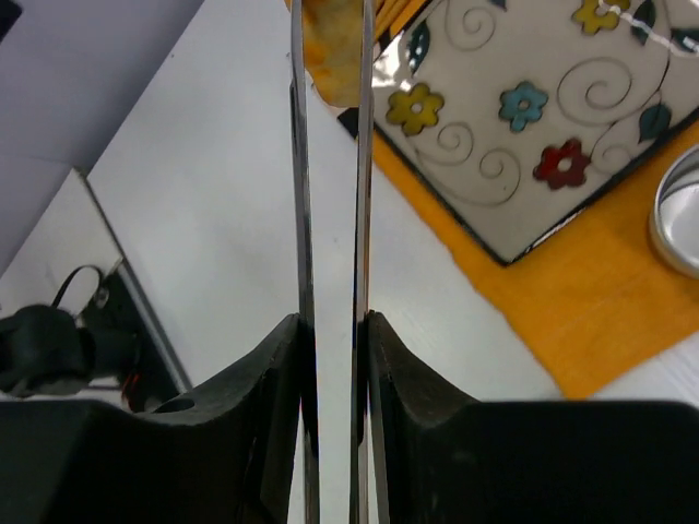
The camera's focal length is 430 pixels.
Comparing the spot at pixel (404, 277) and the plate at (535, 109), the more distant object is the spot at pixel (404, 277).
The distance between the camera and the metal cup at (683, 218) comes out to 0.280m.
The z-distance from the camera to the bread at (329, 45) is 0.171m.
Seen from the camera, the spot at pixel (521, 126) lies at a depth of 0.321m.
